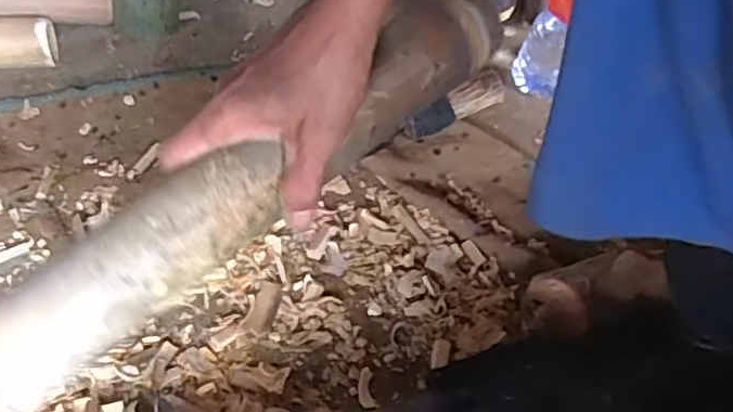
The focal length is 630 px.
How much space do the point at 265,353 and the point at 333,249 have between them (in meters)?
0.124

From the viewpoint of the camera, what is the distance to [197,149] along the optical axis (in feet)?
1.236

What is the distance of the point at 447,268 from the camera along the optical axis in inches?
23.94

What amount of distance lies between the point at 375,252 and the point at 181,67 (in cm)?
31.8

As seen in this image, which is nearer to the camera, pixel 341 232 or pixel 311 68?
pixel 311 68

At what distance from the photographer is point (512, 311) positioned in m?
0.588

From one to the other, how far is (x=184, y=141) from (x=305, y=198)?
3.18 inches

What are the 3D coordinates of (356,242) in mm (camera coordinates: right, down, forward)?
(-14, 35, 616)

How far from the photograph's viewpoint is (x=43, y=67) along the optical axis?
2.189 feet

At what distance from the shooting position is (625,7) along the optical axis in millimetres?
276

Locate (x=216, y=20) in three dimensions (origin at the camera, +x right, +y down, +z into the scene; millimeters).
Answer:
(-187, -227, 771)

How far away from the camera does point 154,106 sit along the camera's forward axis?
2.195 feet

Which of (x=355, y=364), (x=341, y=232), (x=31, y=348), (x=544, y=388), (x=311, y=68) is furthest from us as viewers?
(x=341, y=232)

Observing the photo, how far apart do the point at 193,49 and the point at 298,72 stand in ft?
1.379

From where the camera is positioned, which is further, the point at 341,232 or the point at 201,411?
the point at 341,232

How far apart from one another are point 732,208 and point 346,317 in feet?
1.026

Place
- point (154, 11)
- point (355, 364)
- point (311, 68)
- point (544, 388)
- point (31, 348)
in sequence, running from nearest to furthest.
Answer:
point (31, 348) → point (311, 68) → point (544, 388) → point (355, 364) → point (154, 11)

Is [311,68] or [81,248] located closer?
[81,248]

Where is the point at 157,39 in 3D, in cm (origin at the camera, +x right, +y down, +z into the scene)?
(-24.4, -19.3, 71.6)

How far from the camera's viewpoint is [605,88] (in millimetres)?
297

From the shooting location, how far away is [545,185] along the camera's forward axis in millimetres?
326

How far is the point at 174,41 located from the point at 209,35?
46 millimetres

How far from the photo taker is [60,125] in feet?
2.073
